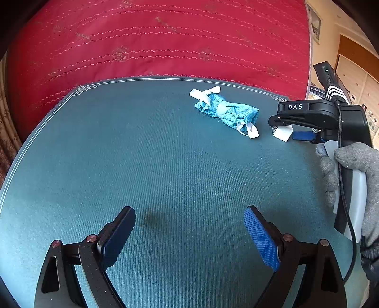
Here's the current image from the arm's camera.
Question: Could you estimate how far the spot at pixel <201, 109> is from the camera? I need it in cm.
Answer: Depth: 23.3cm.

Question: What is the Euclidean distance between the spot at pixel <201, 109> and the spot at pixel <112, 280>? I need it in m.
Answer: Straight line: 0.259m.

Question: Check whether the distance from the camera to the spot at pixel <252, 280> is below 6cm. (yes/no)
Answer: no

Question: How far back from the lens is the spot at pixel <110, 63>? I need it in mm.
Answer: Roughly 372mm from the viewpoint.

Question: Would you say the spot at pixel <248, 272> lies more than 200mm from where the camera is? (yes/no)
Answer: no

